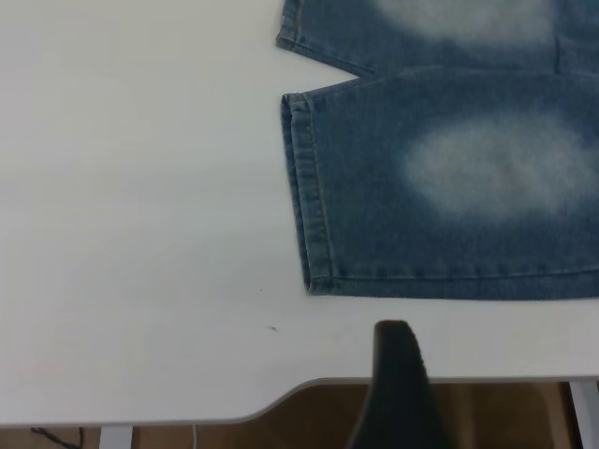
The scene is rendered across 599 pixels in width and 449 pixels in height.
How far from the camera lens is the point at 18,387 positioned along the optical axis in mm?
391

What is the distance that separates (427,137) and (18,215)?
33.4 centimetres

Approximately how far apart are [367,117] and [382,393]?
1.349 ft

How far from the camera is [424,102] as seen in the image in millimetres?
490

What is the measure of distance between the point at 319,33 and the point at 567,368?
34.5 cm

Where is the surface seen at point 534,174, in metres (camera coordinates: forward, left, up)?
(0.472, -0.187, 0.046)

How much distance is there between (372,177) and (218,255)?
138 millimetres

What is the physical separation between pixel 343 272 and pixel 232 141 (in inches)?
5.92

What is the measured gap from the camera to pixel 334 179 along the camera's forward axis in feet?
1.526

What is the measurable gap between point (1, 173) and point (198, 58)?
0.190m

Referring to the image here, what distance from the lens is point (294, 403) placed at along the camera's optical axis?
0.408 m

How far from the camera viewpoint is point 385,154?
1.550 ft

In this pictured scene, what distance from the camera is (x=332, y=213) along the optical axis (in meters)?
0.453

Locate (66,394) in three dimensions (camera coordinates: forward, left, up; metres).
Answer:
(0.391, 0.161, -0.111)

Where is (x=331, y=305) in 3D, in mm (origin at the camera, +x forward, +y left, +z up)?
(433, -19, -56)

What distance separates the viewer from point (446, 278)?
1.427 ft

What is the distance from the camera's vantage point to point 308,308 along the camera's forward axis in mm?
431

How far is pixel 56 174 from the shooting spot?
1.534ft
